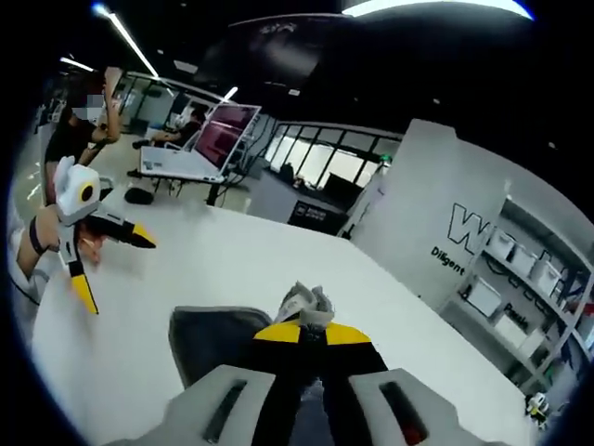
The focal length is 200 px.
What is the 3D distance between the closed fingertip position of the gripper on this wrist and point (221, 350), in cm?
18.6

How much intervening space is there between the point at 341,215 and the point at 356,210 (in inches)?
10.18

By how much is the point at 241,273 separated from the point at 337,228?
2.540 meters

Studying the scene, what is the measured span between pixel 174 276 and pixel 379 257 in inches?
107.21

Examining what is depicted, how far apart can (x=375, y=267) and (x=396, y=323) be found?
45.5 cm

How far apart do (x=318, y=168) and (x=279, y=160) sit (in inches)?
83.64

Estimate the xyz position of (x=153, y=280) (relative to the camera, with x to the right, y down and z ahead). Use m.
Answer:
(-0.269, 0.083, 0.257)

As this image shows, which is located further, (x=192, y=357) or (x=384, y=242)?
(x=384, y=242)

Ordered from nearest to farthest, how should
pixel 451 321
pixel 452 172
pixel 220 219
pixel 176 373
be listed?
pixel 176 373
pixel 220 219
pixel 451 321
pixel 452 172

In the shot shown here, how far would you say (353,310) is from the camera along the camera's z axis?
0.488m

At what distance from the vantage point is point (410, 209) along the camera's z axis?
8.033ft

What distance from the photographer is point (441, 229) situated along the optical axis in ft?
6.996

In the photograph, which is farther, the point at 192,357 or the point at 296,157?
the point at 296,157

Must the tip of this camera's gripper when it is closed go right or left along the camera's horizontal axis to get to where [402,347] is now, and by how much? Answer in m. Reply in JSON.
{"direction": "right", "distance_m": 0.234}

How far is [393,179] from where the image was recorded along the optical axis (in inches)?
103.47

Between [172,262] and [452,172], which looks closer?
[172,262]

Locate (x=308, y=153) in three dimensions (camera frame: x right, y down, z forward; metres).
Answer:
(0.009, -2.258, 5.344)

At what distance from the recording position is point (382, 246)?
8.768 feet

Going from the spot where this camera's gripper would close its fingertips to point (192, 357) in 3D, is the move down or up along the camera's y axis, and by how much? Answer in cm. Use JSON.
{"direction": "down", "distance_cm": 10.1}

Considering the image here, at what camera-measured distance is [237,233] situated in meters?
0.586

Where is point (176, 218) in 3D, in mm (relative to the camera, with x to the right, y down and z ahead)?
(-375, -39, 471)

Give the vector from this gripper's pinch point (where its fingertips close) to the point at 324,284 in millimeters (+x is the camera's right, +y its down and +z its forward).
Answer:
(35, 96, 427)

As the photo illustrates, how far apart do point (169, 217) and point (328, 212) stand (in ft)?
7.621

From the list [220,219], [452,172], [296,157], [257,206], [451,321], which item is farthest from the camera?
[296,157]

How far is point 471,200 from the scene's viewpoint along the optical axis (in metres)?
1.853

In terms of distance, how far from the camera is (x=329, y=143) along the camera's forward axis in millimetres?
4761

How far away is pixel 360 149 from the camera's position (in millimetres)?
3980
